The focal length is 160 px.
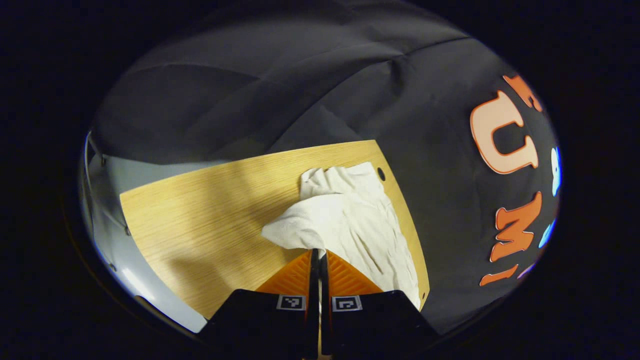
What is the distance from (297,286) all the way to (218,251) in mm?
112

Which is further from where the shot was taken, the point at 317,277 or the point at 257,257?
the point at 257,257

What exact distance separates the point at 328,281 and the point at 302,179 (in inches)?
7.71

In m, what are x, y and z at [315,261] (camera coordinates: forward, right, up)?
(0.111, -0.003, -0.069)

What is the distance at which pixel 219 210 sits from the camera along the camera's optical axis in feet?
0.504

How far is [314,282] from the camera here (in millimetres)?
82

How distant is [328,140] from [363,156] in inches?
8.51

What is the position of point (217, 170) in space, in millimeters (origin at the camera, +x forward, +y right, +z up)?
(168, -125, 18)

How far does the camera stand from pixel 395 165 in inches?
26.05

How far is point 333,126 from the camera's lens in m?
0.602

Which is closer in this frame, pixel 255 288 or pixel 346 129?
pixel 255 288

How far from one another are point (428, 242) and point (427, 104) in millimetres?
741

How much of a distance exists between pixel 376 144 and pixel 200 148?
78.2 centimetres

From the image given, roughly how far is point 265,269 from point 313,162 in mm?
226

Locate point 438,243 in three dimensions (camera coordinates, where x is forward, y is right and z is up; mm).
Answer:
(596, 607, -348)

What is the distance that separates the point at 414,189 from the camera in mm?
632

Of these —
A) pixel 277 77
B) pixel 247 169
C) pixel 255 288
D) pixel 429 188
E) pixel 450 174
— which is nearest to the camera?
pixel 255 288

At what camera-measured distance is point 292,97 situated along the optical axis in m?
0.484

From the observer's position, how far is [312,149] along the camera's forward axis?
0.320m

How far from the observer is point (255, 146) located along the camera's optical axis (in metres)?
0.704

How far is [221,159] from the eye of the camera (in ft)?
2.229

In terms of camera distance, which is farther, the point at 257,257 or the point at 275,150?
the point at 275,150

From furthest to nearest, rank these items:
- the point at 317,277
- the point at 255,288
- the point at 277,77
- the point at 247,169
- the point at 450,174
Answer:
the point at 450,174 > the point at 277,77 > the point at 247,169 > the point at 255,288 > the point at 317,277
